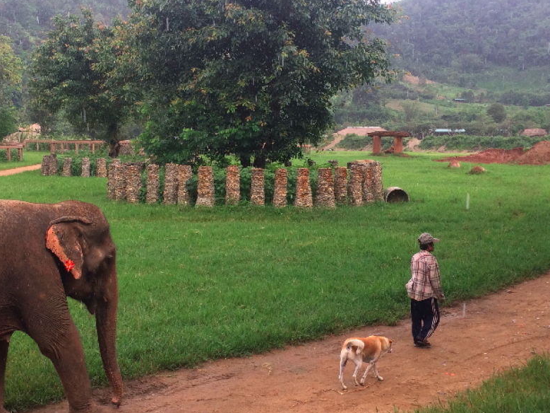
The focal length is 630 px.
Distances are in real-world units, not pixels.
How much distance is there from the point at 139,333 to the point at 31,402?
181 cm

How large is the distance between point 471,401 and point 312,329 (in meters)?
2.75

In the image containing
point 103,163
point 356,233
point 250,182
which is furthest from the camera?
point 103,163

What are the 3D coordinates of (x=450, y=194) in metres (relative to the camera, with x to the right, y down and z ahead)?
(5.94, -0.42, 21.93)

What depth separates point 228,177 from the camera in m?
18.3

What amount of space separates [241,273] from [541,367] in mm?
5165

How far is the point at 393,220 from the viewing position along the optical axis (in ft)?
53.6

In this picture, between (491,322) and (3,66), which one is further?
(3,66)

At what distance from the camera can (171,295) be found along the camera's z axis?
914 centimetres

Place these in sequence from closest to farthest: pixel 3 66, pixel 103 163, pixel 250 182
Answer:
pixel 250 182 → pixel 103 163 → pixel 3 66

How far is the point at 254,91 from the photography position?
19364 mm

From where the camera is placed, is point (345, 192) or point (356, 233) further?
point (345, 192)

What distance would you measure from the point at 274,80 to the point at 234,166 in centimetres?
297

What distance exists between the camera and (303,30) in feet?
61.7

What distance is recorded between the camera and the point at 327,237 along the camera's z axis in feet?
45.4

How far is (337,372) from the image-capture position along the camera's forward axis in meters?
7.08

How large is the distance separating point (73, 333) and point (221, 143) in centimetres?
1472

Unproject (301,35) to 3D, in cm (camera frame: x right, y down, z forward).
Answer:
(76, -513, 1898)

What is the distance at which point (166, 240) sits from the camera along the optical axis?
1320cm

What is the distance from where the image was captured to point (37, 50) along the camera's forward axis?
1279 inches

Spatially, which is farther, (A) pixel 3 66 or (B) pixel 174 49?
(A) pixel 3 66

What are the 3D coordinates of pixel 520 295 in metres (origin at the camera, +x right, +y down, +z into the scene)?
(3.91, 1.42, 10.35)

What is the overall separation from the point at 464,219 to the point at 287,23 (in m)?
7.47
